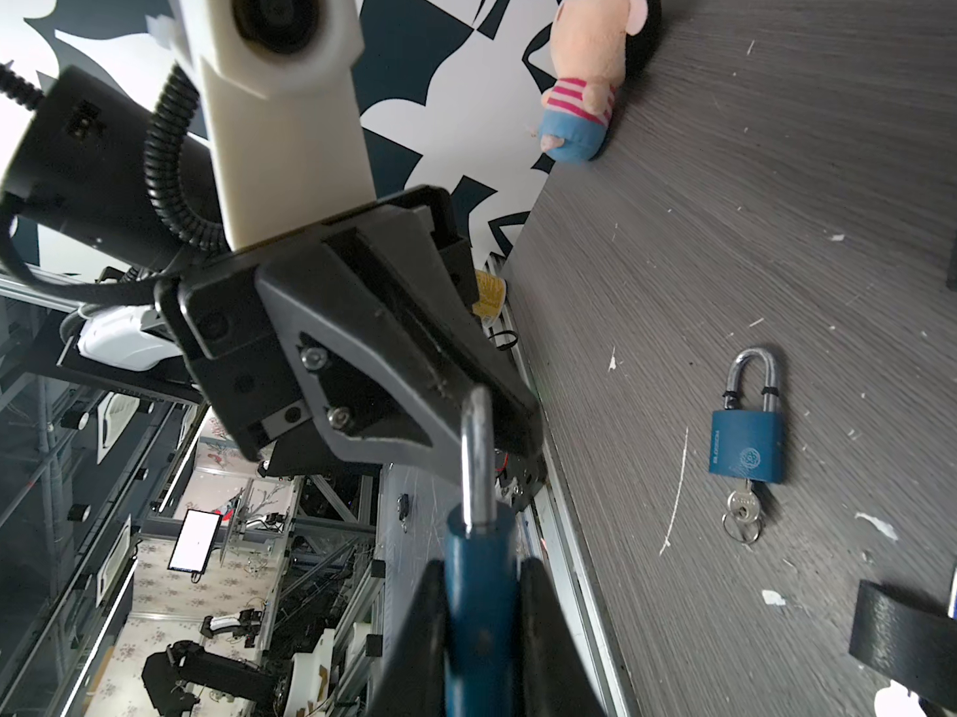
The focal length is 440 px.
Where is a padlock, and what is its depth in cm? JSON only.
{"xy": [748, 434], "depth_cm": 23.7}
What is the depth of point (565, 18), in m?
0.44
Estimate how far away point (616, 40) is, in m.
0.42
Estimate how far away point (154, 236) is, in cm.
16.9
